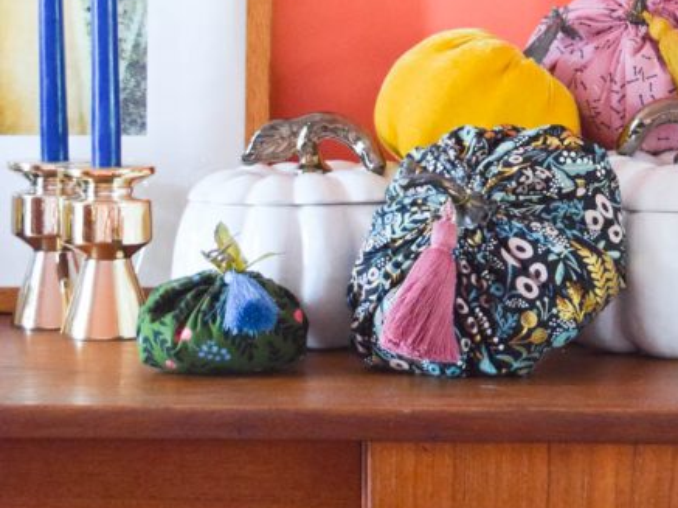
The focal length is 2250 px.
Which lies at the greater depth: the black floral fabric pumpkin at <489, 254> or the pink patterned fabric pumpkin at <650, 52>? Answer in JSON. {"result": "pink patterned fabric pumpkin"}
Please identify which of the point at <245, 53> and the point at <492, 434> is nearest the camera. Answer in JSON. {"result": "point at <492, 434>"}
Q: distance between the black floral fabric pumpkin at <489, 254> and the blue taper candle at <103, 11> (feet)? A rough figure will do. Answer in JSON. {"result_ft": 1}
How far are the pink patterned fabric pumpkin at <650, 52> and the point at <245, 53> from each other (feet)? A rough figure will do. Answer in JSON. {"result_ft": 1}
